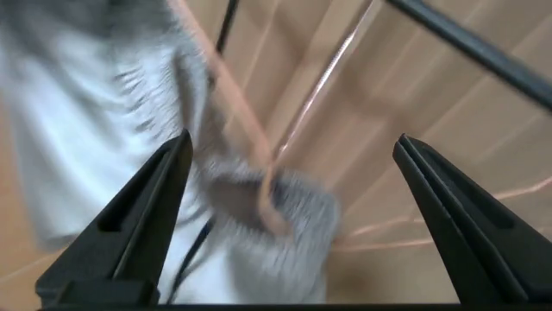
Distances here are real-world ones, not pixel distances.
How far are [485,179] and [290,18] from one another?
489mm

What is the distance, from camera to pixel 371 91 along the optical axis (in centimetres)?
55.6

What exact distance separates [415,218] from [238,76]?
0.556m

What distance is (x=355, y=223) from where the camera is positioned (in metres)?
0.746

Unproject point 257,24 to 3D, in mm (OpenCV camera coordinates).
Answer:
(-38, -297, 628)

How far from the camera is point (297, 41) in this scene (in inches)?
23.48

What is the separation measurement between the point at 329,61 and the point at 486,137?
319mm

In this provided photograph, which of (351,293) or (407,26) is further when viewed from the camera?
(351,293)

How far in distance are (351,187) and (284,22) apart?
41.5cm

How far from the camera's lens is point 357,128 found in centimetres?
61.2

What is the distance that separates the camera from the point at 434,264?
65.3 cm

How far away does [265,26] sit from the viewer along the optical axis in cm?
61.8

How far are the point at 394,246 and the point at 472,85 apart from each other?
418 millimetres

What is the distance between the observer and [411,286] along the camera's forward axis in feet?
2.341

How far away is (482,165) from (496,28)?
232mm

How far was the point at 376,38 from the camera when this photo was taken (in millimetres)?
505

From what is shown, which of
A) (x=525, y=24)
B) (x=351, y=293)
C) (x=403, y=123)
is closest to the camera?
(x=525, y=24)

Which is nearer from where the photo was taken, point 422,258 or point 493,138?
point 493,138

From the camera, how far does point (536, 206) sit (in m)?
0.486

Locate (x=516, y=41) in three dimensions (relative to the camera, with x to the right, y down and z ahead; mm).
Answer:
(351, -167, 401)

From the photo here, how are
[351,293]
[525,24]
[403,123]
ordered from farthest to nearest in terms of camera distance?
[351,293], [403,123], [525,24]

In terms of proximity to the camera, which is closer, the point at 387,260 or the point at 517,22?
the point at 517,22

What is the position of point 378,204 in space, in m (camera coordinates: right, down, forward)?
(0.252, 0.115, 0.678)
